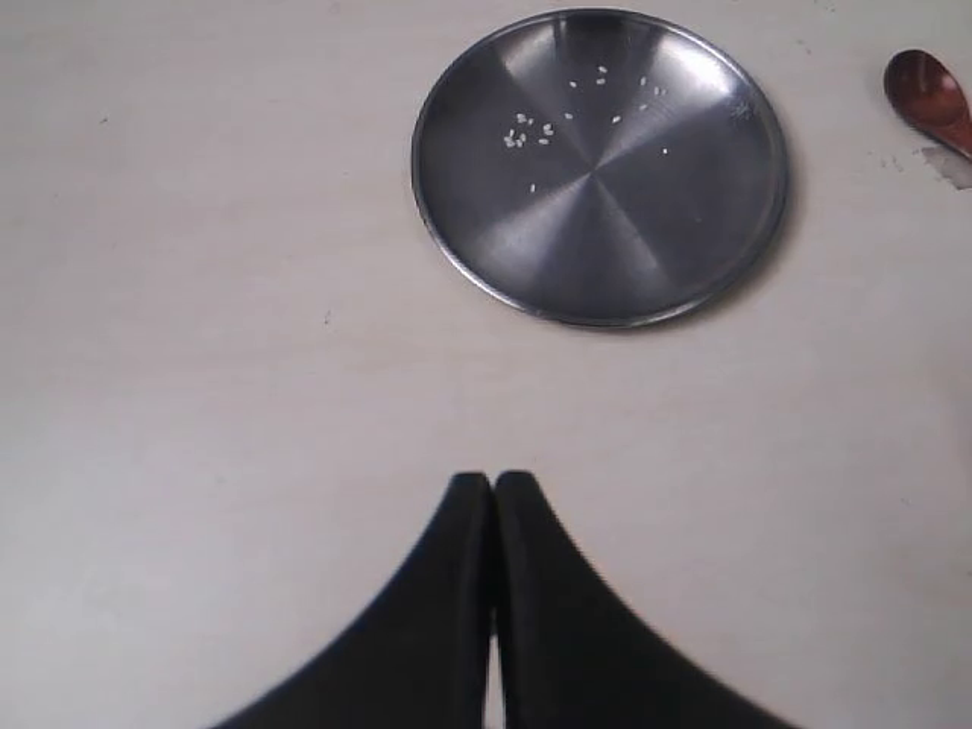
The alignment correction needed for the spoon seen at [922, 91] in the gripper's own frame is 24.9 centimeters to the right and 4.8 centimeters up.
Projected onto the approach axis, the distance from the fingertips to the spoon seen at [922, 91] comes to 35.1 centimeters.
